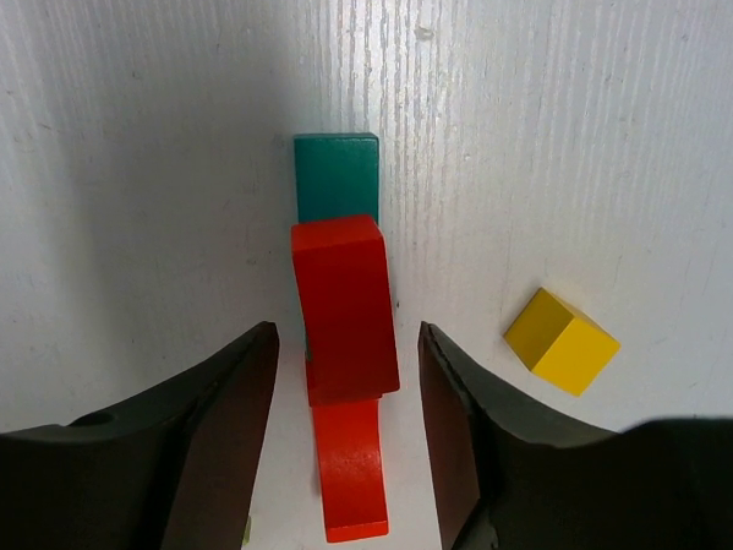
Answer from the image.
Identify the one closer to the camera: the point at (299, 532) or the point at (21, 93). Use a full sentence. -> For the point at (299, 532) versus the point at (21, 93), closer to the camera is the point at (21, 93).
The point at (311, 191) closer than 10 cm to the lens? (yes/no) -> no
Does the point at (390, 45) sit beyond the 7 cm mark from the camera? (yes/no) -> yes
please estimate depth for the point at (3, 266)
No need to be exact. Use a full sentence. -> The depth of the point at (3, 266) is 15 cm.
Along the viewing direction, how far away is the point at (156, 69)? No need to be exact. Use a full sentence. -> In this image, the depth of the point at (156, 69) is roughly 14 cm.
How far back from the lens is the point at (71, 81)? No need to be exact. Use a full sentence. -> The estimated depth of the point at (71, 81) from the camera is 14 cm.
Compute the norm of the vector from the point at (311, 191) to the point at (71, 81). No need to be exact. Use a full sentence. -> The vector from the point at (311, 191) to the point at (71, 81) has a length of 7 cm.
